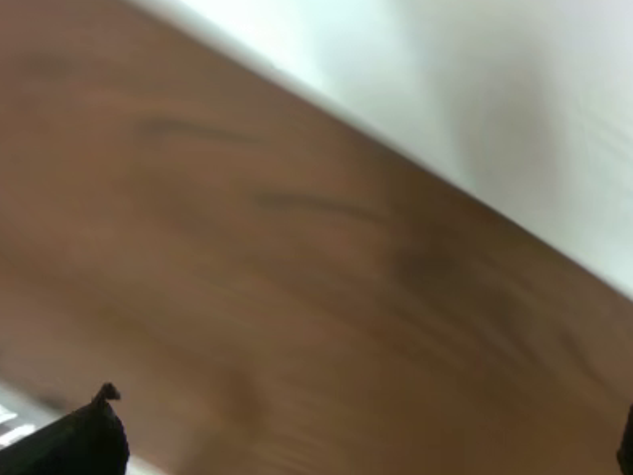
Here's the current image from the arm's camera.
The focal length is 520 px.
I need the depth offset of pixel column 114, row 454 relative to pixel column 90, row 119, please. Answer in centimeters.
Around -32.3 centimeters
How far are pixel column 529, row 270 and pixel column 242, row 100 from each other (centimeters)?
Around 30.0 centimeters
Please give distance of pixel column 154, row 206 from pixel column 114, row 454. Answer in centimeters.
Around 33.3 centimeters
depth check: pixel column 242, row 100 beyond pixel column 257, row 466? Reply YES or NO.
YES
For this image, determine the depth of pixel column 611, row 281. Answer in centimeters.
Around 47.6 centimeters
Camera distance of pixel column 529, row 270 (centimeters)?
Around 47.0 centimeters
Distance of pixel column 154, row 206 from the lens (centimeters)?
Around 41.1 centimeters
